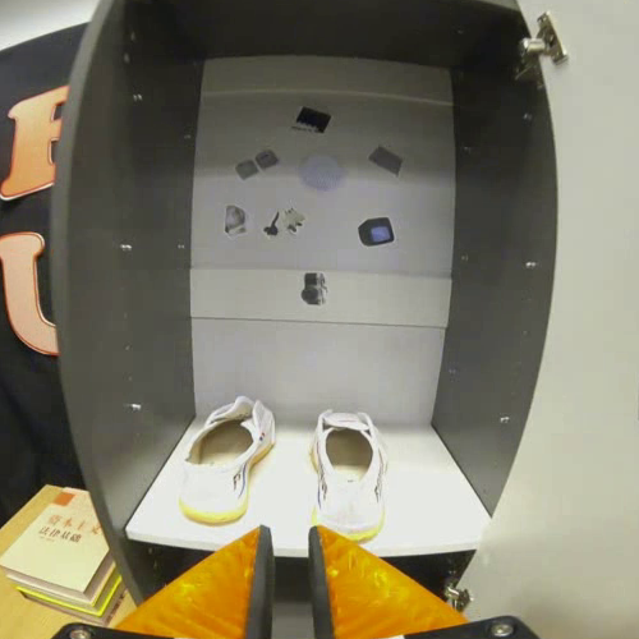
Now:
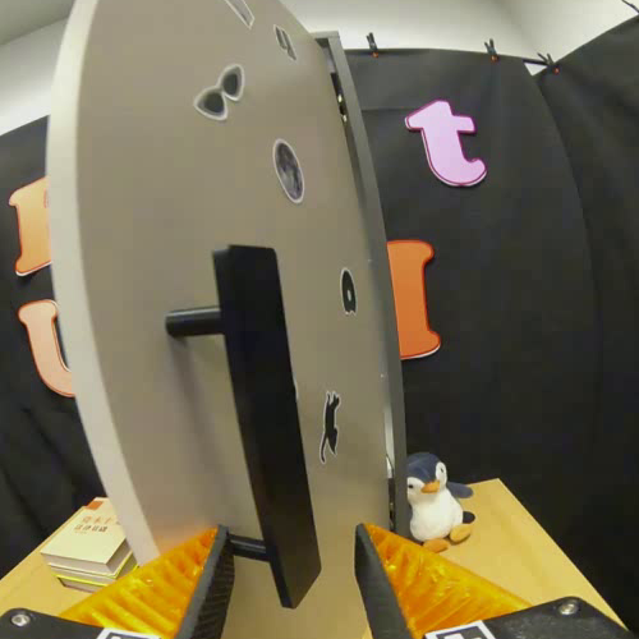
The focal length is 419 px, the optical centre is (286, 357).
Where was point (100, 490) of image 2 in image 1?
[73, 470]
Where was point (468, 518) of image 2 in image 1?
hidden
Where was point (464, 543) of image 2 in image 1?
hidden
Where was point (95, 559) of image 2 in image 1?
[66, 582]
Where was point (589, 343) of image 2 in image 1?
hidden
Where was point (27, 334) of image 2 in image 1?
[1, 271]
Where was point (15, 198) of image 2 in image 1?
[17, 111]
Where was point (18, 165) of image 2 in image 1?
[28, 75]
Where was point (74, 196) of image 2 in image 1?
moved
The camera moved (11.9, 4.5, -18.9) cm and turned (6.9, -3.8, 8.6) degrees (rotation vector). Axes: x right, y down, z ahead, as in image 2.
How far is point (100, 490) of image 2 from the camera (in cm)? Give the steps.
In image 1: (73, 470)
Lens distortion: too large to triangulate
Depth ≈ 107.9 cm
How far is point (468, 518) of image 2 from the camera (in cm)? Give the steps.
In image 1: hidden, so can't triangulate
Depth ≈ 73.1 cm
